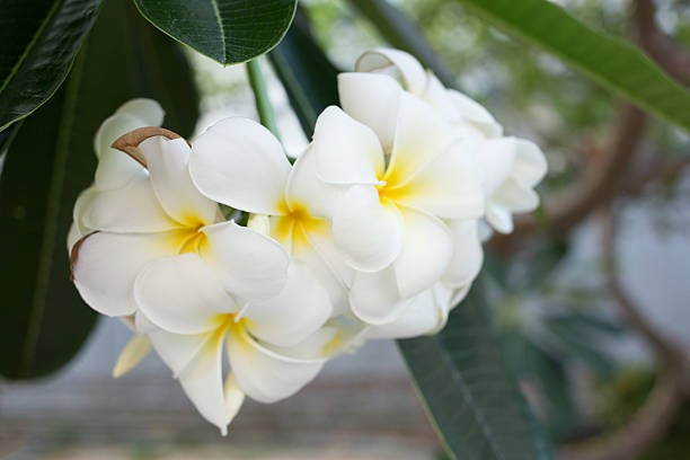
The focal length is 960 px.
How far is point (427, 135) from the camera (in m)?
0.356
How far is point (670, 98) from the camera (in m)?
0.468
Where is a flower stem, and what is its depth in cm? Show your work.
Location: (262, 96)
Opposite edges: (251, 60), (276, 136)
Size in pixels = sqrt((276 - 251)^2 + (136 - 60)^2) = 80 px
Physical size ≈ 3.4 cm
Distance from the camera = focal length * physical size / size in pixels = 960 * 3.4 / 80 = 40.8 cm
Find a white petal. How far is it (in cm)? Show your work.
Location: (114, 268)
Opposite edges: (83, 299), (156, 233)
Size in pixels = sqrt((156 - 83)^2 + (299 - 233)^2) = 98 px
Physical size ≈ 3.5 cm
Distance from the camera = focal length * physical size / size in pixels = 960 * 3.5 / 98 = 34.3 cm
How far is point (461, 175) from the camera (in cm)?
35.0
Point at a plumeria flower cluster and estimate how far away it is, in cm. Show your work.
Location: (294, 231)
Opposite edges: (81, 295), (541, 157)
Size in pixels = sqrt((541 - 81)^2 + (295 - 157)^2) = 480 px
Physical size ≈ 17.3 cm
Distance from the camera = focal length * physical size / size in pixels = 960 * 17.3 / 480 = 34.6 cm
